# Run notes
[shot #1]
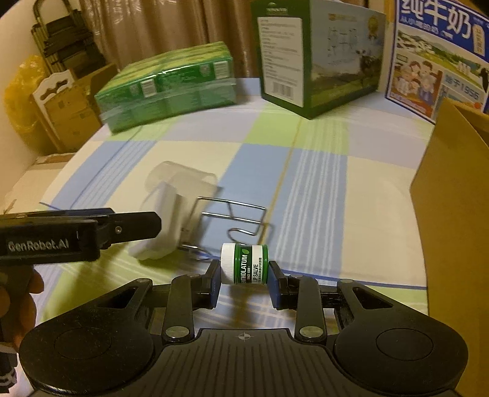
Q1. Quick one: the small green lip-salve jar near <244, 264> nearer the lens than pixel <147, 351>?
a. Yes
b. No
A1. b

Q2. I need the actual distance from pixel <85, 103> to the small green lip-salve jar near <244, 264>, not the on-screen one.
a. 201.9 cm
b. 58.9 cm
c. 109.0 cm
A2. c

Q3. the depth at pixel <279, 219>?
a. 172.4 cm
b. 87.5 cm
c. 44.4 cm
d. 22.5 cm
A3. d

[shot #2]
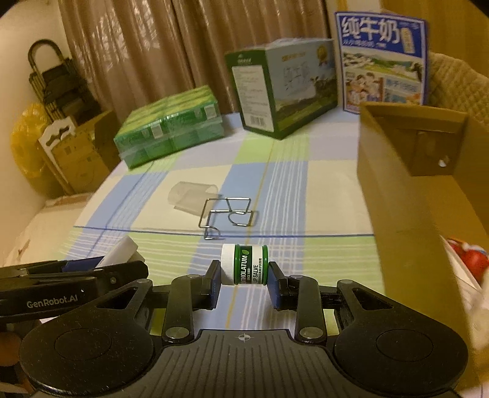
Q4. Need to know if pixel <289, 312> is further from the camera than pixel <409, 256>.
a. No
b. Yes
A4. b

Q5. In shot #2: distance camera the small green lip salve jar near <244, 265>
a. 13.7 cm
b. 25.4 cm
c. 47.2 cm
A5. a

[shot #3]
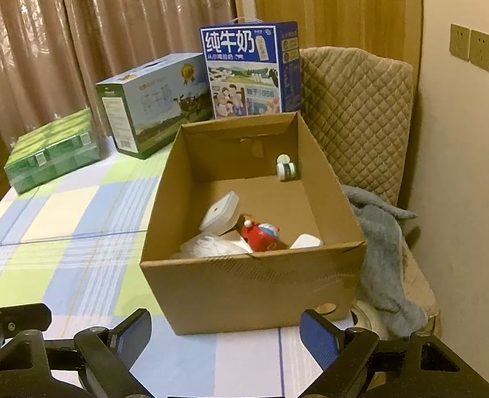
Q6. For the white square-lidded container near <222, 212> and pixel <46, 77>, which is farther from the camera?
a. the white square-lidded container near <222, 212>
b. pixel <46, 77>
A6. b

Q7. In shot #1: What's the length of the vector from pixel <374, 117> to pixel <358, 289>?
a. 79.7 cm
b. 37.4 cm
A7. b

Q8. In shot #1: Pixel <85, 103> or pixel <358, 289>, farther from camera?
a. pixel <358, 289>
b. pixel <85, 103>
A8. b

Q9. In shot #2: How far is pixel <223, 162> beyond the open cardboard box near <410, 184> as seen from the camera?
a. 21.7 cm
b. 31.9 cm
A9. b

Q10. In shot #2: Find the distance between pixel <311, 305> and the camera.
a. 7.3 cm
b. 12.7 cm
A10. a

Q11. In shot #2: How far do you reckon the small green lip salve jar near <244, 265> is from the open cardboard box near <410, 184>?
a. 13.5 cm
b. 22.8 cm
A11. a

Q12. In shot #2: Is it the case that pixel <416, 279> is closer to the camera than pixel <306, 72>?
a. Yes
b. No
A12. a

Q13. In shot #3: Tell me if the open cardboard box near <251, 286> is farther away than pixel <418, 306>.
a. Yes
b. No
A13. b

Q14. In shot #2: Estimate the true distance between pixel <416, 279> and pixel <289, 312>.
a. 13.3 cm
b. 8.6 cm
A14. a

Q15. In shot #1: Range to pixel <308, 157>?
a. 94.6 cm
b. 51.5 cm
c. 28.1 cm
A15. c

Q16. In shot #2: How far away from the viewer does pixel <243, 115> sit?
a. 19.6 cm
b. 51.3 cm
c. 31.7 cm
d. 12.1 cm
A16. b

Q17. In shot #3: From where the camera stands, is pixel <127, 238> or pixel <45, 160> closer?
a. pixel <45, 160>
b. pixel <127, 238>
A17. b

